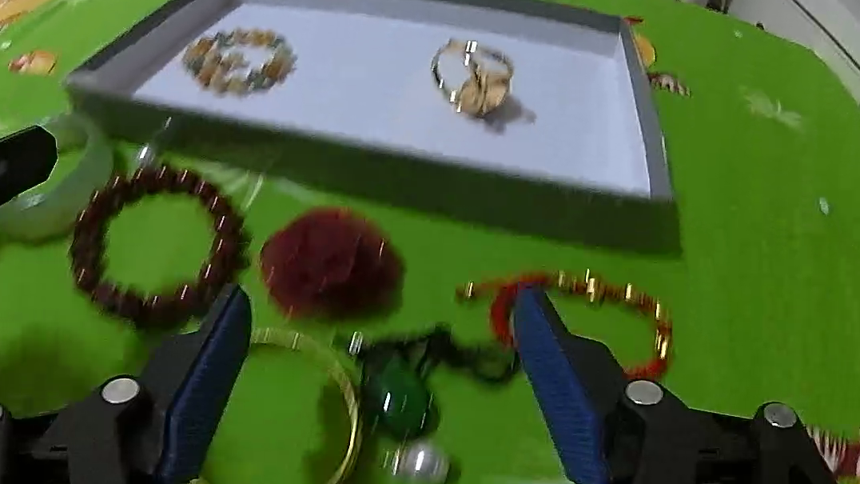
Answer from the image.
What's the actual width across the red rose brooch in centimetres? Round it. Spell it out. Five centimetres.
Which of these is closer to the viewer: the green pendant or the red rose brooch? The green pendant.
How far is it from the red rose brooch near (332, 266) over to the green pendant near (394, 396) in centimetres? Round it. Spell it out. Five centimetres.
